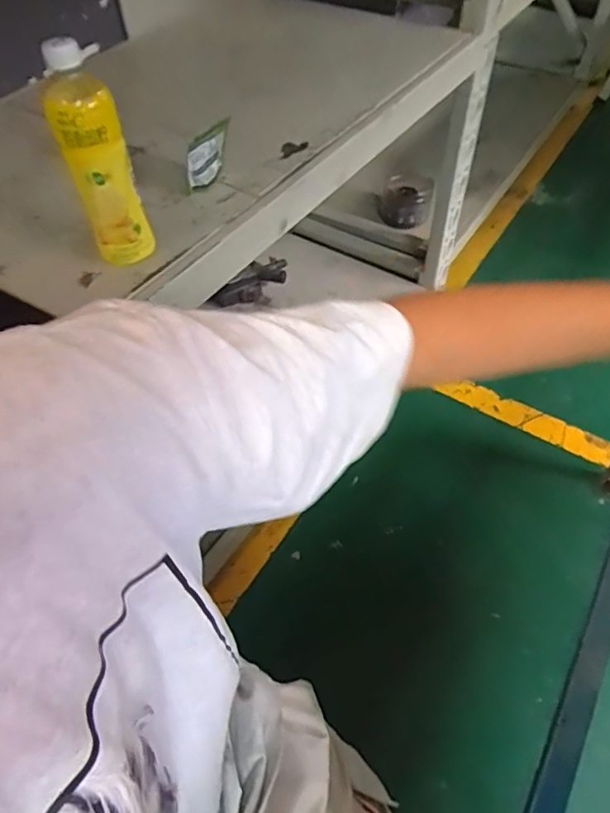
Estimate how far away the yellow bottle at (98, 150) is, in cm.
54.2
